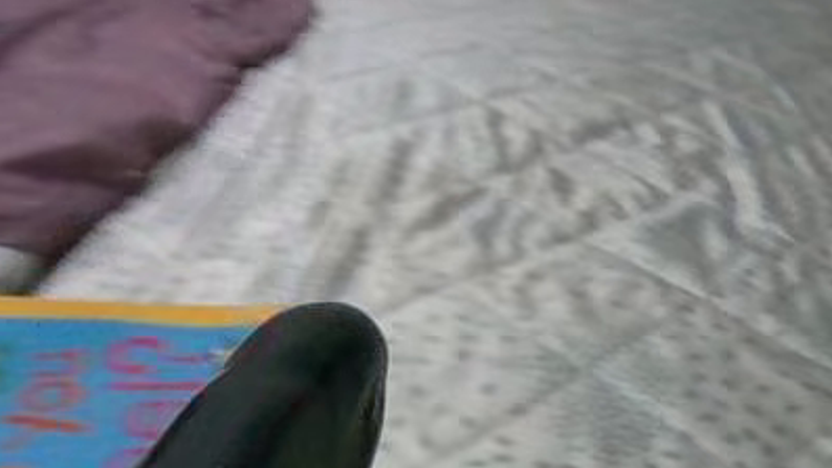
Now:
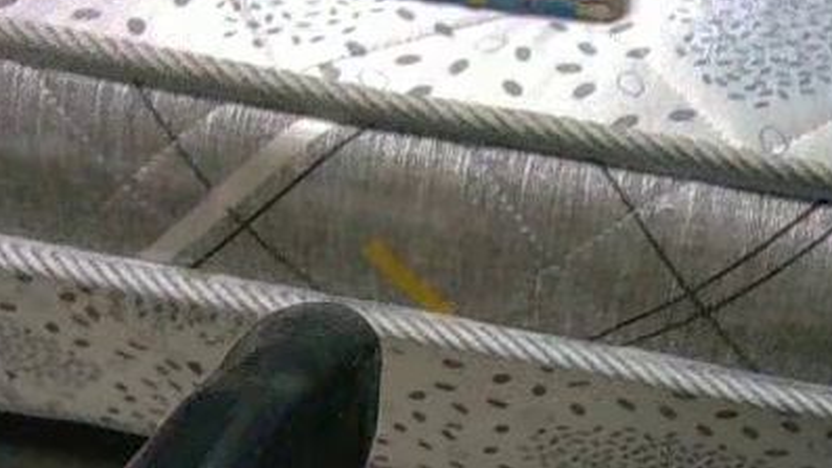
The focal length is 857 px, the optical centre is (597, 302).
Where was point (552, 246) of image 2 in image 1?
out of view
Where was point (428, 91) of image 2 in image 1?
out of view
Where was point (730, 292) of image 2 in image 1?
out of view
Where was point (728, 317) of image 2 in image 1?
out of view
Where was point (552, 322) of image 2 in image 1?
out of view
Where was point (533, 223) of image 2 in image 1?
out of view
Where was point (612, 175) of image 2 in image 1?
out of view
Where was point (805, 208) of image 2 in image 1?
out of view
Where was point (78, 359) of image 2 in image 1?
out of view
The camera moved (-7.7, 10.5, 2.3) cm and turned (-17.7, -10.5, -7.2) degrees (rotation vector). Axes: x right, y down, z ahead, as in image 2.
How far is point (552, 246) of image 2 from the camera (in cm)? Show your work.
Match in image 1: out of view, so can't triangulate
Depth by eye ≈ 25.9 cm
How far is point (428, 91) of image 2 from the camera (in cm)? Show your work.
Match in image 1: out of view, so can't triangulate
Depth by eye ≈ 26.3 cm
